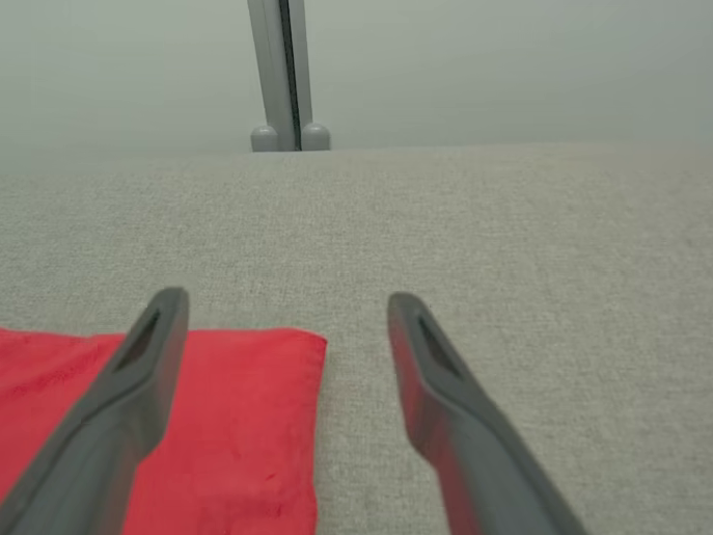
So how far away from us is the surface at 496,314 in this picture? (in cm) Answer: 26.4
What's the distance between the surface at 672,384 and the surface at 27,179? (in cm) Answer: 46.5
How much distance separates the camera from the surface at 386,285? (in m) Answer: 0.280
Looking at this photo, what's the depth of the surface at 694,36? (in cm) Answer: 59.3
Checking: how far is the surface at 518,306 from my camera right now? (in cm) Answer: 26.8
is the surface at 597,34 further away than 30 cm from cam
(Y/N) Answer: Y
